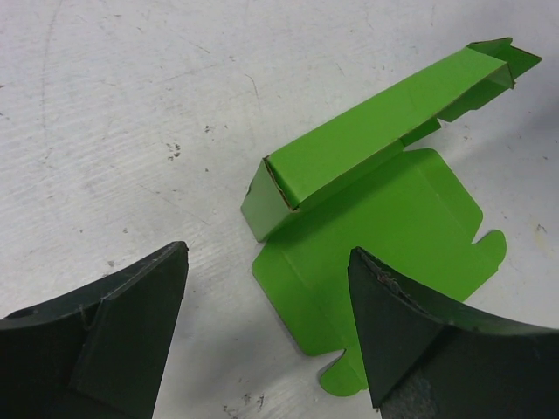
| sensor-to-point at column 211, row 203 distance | 20.7 cm. |
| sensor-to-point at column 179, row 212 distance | 20.2 cm. |
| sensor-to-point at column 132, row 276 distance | 10.2 cm. |
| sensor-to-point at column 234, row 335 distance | 18.9 cm. |
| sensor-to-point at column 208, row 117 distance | 22.2 cm. |
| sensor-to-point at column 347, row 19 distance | 26.7 cm. |
